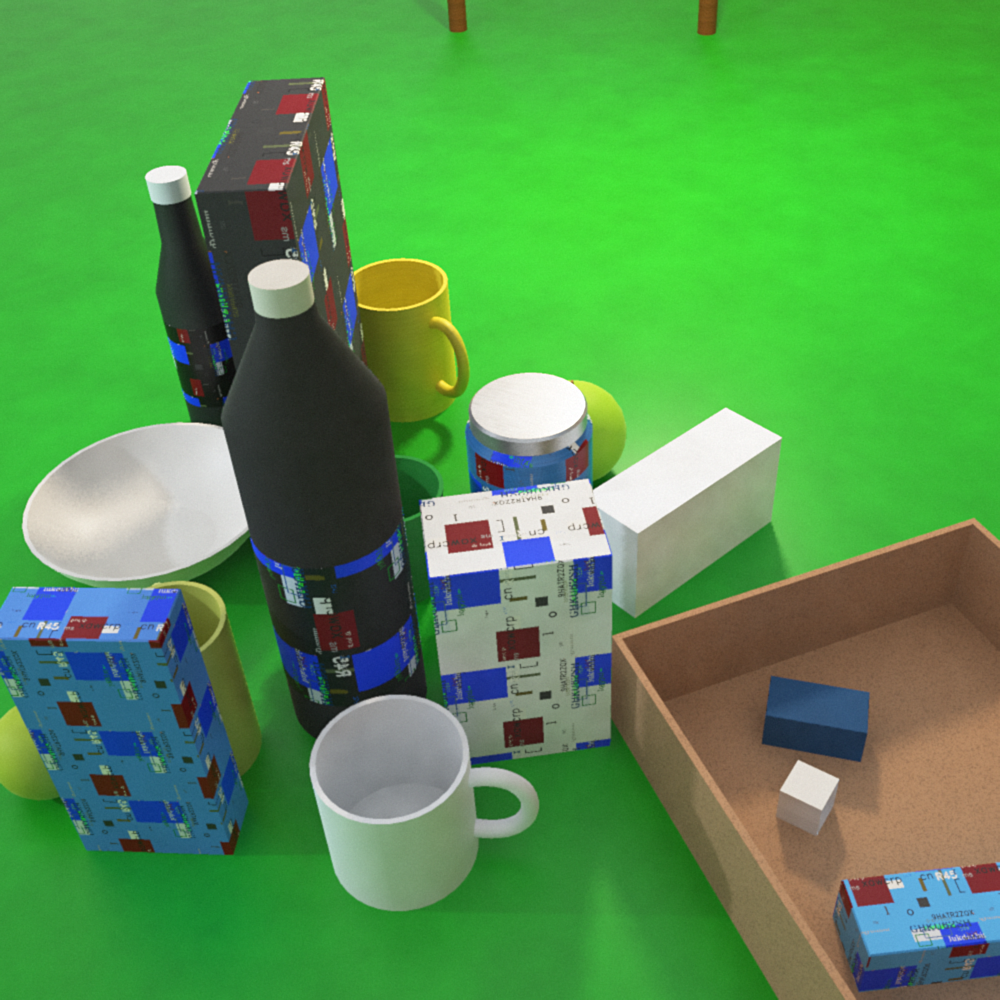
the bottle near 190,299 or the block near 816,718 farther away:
the bottle
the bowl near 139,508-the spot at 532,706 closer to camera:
the spot at 532,706
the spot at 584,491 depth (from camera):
66.0cm
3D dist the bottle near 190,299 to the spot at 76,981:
49.8cm
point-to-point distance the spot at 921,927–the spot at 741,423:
37.8cm
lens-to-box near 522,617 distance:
63.9cm
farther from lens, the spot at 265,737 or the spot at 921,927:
the spot at 265,737
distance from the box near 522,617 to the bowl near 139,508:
41.3cm
